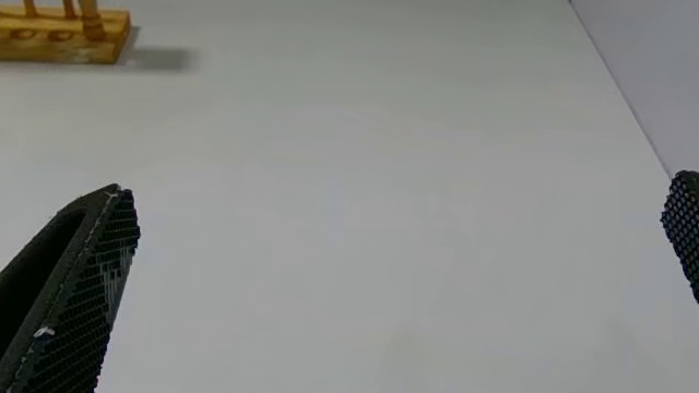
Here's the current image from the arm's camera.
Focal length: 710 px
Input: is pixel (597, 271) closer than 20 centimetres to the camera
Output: No
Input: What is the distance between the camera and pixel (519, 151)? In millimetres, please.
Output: 510 millimetres
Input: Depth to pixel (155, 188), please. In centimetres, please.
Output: 44.5 centimetres
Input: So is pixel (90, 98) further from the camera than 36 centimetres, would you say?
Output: Yes
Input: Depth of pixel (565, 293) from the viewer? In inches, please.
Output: 15.7 inches
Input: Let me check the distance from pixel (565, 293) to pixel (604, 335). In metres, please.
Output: 0.034 metres
